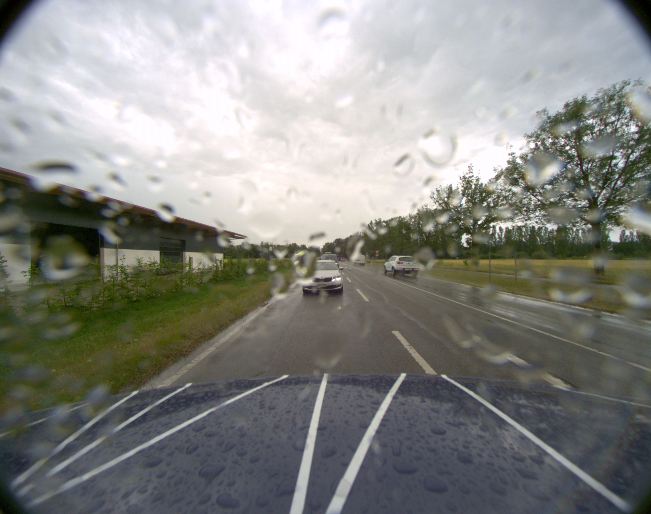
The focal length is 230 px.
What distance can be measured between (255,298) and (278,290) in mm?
2056

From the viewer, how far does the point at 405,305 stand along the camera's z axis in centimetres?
748

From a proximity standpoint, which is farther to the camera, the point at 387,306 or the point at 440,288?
the point at 440,288

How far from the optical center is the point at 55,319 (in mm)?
6233

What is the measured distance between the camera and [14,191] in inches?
681

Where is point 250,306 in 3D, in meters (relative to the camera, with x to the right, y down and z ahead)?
(-2.53, 1.55, 7.52)

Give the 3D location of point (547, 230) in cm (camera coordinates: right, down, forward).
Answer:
(1784, -238, 1847)

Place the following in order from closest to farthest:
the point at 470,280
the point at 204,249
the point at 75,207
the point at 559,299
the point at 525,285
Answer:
1. the point at 559,299
2. the point at 525,285
3. the point at 470,280
4. the point at 75,207
5. the point at 204,249

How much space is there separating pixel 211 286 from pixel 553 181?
25.1 metres

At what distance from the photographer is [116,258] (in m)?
25.7

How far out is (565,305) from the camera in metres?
7.53

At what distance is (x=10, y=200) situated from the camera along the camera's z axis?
676 inches

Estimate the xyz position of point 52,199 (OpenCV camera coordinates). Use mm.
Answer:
(-23700, -5190, 19777)

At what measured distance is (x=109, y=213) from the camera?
24895mm

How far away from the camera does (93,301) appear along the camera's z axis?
7.34 metres

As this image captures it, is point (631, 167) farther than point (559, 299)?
Yes

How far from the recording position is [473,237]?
2836 centimetres

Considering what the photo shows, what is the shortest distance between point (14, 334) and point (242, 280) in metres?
12.6

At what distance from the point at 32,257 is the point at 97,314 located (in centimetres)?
1966

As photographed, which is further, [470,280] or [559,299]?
[470,280]

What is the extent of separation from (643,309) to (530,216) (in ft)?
37.8

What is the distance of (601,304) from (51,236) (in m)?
63.1

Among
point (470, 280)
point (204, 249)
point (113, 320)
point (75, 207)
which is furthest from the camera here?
point (204, 249)
